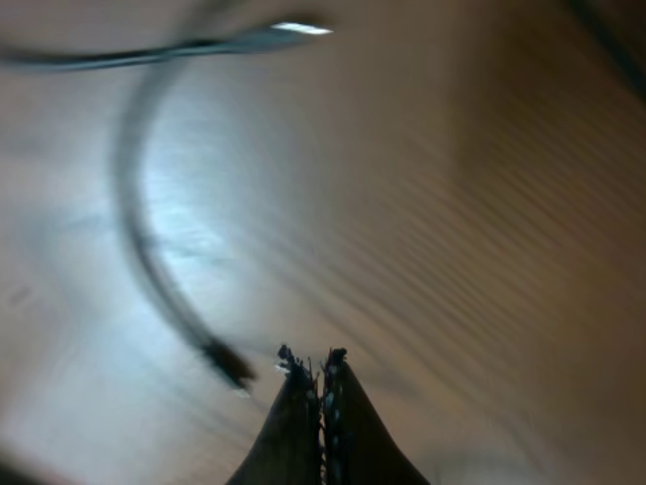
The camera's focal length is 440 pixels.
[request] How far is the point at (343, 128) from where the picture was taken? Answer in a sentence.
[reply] The point at (343, 128) appears at a camera distance of 6.8 inches.
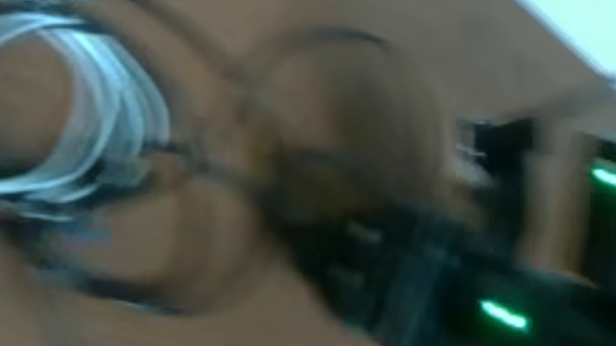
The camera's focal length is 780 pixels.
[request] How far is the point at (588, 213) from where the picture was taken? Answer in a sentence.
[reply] The point at (588, 213) appears at a camera distance of 12.0 inches.
